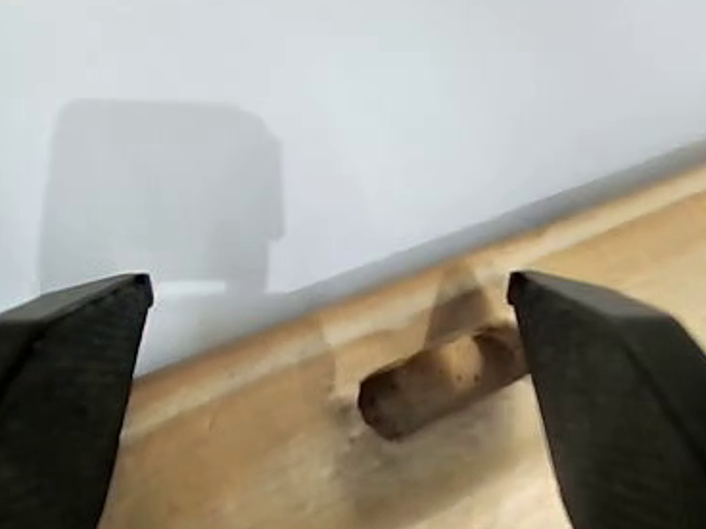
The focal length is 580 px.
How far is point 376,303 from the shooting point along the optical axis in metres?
0.109

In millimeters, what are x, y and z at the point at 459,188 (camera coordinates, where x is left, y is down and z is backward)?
(-26, -19, -141)

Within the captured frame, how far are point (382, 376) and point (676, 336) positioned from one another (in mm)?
51

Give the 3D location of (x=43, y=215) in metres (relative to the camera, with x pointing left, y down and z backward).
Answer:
(0.067, -0.011, -0.126)

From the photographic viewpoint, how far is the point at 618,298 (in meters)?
0.081

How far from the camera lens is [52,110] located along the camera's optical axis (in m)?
0.134

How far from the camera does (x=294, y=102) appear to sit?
5.58 inches

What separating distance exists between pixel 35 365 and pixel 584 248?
101mm

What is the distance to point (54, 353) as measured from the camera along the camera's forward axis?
0.072 meters

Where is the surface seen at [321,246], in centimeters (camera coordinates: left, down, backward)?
(0.7, -0.4, -13.1)

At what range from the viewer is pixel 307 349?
0.103m

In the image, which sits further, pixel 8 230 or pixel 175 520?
pixel 8 230

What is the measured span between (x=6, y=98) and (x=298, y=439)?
0.103 meters

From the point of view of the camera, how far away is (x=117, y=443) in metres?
0.085

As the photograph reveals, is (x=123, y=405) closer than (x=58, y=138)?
Yes

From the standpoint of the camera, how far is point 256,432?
0.098m

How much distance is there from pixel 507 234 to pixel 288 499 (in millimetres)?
80

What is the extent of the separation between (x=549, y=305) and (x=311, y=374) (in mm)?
42

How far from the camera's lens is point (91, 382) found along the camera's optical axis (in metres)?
0.081

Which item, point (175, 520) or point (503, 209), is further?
point (503, 209)

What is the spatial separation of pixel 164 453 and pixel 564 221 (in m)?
0.090
